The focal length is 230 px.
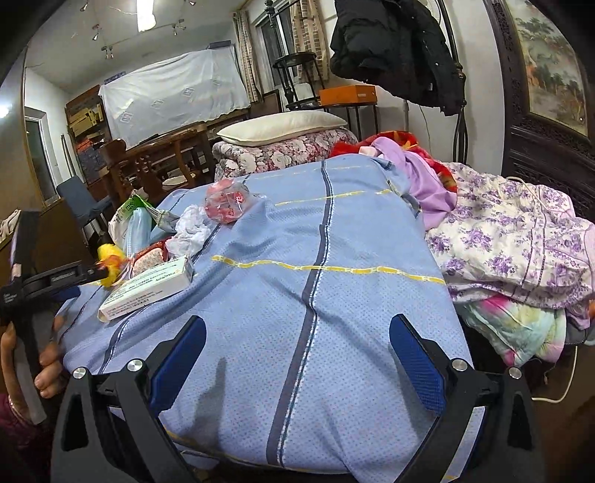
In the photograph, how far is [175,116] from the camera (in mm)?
2339

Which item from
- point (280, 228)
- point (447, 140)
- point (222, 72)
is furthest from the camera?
point (222, 72)

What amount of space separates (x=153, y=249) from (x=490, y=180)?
3.286 feet

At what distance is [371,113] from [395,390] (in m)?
1.738

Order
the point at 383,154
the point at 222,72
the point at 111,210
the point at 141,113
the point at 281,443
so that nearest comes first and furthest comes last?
the point at 281,443 → the point at 383,154 → the point at 111,210 → the point at 141,113 → the point at 222,72

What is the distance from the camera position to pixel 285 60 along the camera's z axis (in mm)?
1307

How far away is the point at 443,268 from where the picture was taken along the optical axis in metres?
0.388

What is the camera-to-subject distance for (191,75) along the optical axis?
2.175 metres

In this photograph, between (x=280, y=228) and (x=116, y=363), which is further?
(x=280, y=228)

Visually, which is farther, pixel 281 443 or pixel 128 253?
pixel 128 253

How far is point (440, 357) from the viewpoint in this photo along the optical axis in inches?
2.68

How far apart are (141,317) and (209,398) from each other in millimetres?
93

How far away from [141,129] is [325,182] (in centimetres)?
315.2

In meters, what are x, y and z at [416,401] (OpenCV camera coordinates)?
(0.060, 0.075, 0.087)

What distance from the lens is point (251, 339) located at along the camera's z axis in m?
0.139

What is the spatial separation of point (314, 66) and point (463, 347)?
2.125 meters

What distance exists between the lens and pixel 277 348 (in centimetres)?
13.1

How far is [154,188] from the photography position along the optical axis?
963 millimetres

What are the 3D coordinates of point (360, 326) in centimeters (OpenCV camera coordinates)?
(3.8, 4.5, 13.2)

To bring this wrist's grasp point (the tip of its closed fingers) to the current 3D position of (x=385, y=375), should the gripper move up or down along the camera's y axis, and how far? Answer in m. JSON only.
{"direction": "down", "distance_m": 0.029}

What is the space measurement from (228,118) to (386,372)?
3.448 metres

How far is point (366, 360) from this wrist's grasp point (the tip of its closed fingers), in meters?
0.046

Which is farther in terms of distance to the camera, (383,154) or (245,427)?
(383,154)

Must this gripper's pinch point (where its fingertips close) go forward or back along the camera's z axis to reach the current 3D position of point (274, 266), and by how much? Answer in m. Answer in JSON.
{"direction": "forward", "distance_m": 0.065}

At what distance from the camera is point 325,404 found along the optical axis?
98 mm

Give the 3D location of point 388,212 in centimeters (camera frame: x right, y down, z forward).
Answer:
(9.8, -4.5, 23.5)

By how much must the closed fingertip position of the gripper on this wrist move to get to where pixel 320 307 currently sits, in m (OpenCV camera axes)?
(0.013, 0.000, 0.021)
